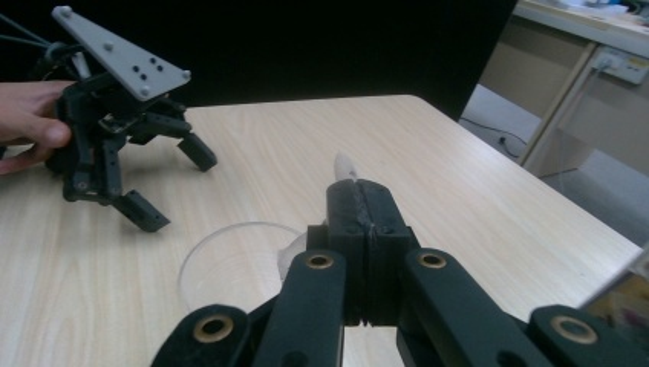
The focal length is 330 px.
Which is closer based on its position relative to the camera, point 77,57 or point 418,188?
point 77,57

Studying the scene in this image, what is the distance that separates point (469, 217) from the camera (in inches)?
14.20

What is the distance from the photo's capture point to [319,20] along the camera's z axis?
839 millimetres

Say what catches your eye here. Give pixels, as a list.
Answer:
- clear cup [230,263]

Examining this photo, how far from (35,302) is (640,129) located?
1.71 m

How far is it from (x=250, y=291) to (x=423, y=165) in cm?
27.3

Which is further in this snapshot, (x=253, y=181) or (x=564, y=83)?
(x=564, y=83)

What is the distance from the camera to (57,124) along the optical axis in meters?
0.24

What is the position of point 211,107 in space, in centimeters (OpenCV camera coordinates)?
(-15.7, -10.6, 46.6)

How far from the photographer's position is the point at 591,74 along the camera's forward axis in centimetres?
129.7

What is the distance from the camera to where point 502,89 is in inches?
62.36

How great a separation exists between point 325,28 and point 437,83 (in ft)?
1.73

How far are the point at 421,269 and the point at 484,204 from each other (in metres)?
0.35

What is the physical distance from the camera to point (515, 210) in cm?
38.3

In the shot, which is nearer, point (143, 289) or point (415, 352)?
point (415, 352)

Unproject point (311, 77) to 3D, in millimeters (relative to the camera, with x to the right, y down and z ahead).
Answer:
(-35, -296, 927)

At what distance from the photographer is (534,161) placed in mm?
1580

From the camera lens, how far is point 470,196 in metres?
0.39
